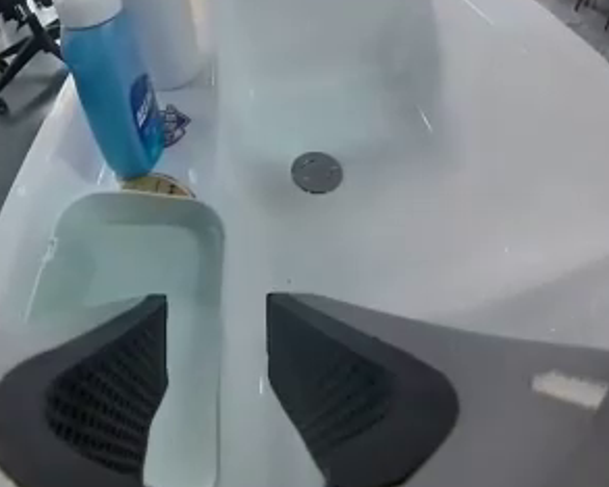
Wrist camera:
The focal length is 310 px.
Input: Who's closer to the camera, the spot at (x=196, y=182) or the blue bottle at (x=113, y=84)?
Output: The blue bottle at (x=113, y=84)
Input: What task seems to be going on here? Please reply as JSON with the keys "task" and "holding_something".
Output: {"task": "possibly cleaning or washing at a sink", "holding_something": false}
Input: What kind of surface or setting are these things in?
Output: A glossy white sink
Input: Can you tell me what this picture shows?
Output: A dark two-fingered gripper hovers over a white sink basin with a round drain, a pale rectangular tub and a blue bottle with a white cap.
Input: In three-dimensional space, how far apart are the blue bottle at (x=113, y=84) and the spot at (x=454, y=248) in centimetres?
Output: 34cm
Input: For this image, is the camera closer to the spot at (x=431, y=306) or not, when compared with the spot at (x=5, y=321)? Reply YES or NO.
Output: NO
